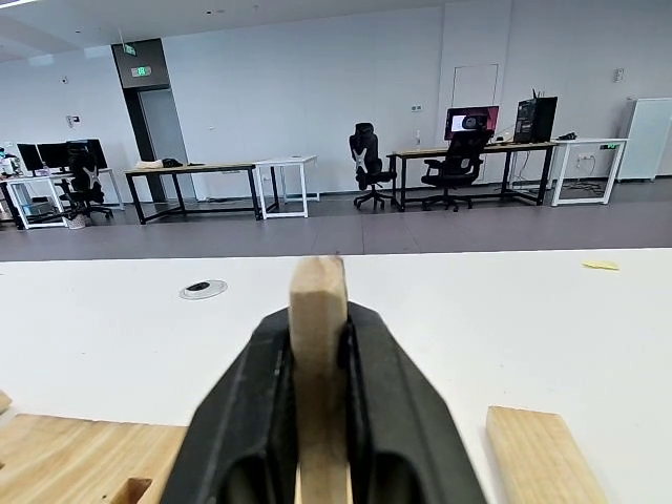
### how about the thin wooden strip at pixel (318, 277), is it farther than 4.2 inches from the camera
No.

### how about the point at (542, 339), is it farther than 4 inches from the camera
Yes.

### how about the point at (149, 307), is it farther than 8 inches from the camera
Yes.

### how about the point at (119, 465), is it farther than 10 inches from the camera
No.

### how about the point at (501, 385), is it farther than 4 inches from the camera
Yes.

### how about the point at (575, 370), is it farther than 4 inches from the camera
Yes.

